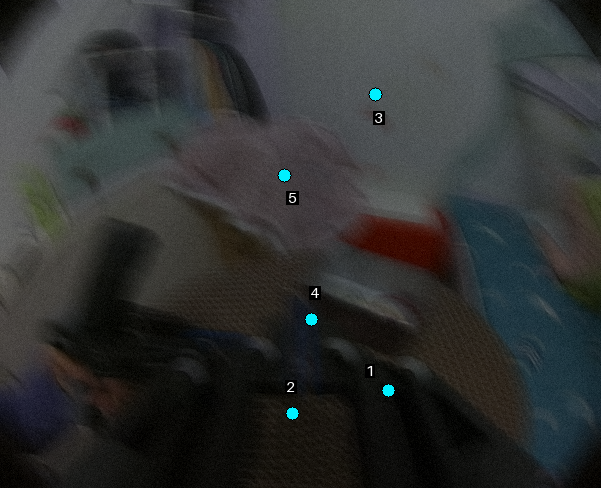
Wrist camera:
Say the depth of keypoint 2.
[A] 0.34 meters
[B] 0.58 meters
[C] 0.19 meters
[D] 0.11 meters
C
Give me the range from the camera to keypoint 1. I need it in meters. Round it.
0.06 meters
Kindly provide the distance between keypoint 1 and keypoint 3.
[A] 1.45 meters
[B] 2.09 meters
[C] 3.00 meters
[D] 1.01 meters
A
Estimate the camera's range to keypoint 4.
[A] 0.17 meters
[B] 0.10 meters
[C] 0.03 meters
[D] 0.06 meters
B
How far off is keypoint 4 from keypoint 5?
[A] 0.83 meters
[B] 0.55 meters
A
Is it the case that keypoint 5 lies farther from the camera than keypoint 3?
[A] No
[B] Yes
A
